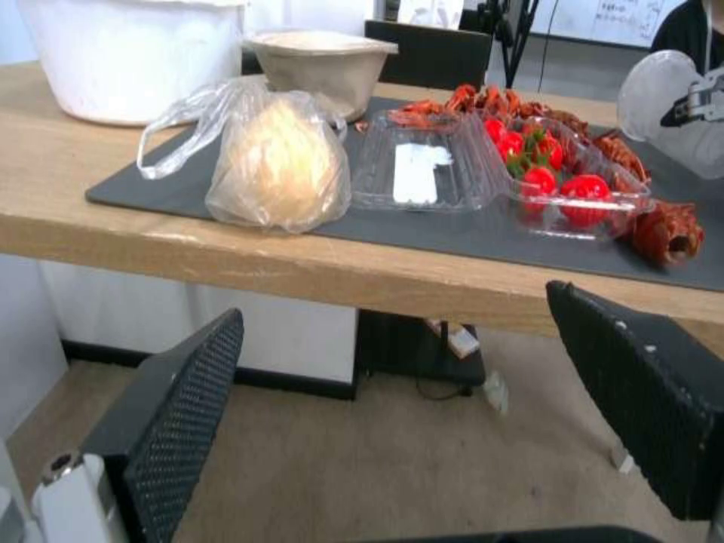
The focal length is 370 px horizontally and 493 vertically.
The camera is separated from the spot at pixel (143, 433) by 7.0 centimeters.
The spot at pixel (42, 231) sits 23.0 centimeters from the camera.
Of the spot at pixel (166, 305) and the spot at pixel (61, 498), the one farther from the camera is the spot at pixel (166, 305).
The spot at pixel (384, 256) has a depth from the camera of 22.7 centimeters.
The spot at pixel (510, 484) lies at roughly 98.6 centimeters from the camera.
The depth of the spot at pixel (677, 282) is 22.5 centimeters.
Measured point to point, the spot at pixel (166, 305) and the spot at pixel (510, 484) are 102.0 centimeters apart.
